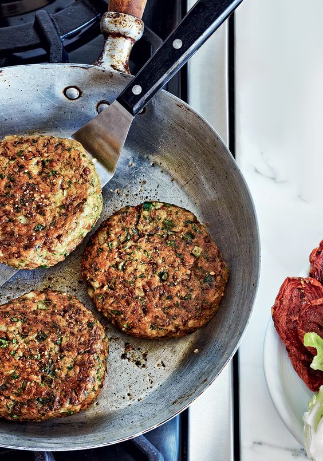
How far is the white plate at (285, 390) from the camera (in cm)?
63.8
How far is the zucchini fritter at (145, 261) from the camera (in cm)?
62.6
